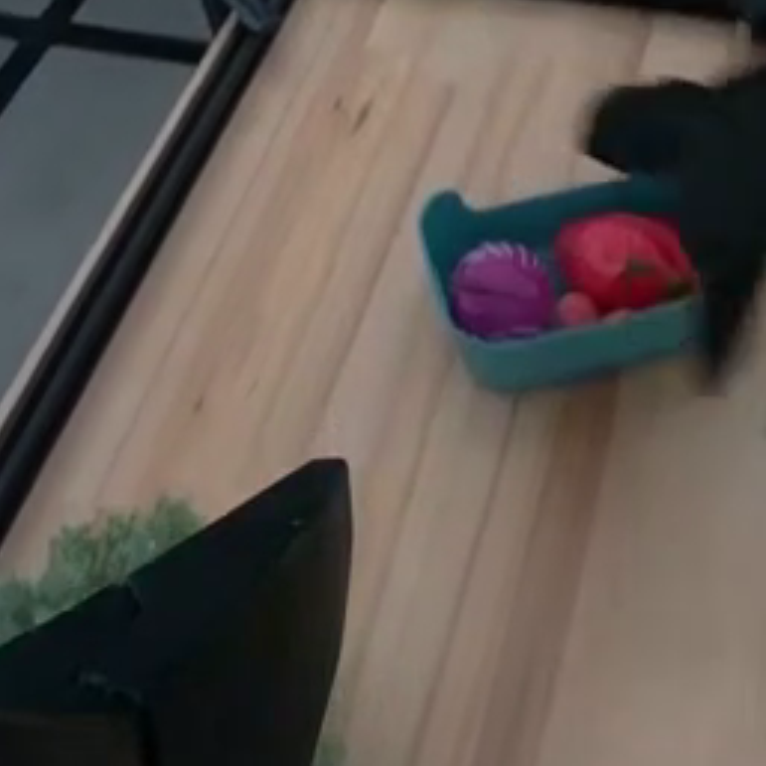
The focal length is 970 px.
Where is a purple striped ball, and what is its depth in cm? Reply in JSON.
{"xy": [499, 284], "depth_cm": 47.4}
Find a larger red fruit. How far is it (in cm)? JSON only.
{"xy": [624, 260], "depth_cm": 48.0}
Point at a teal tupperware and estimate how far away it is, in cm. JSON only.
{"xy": [564, 338], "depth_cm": 44.7}
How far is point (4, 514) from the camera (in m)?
0.448
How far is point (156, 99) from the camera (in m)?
1.815
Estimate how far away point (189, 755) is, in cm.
6.5
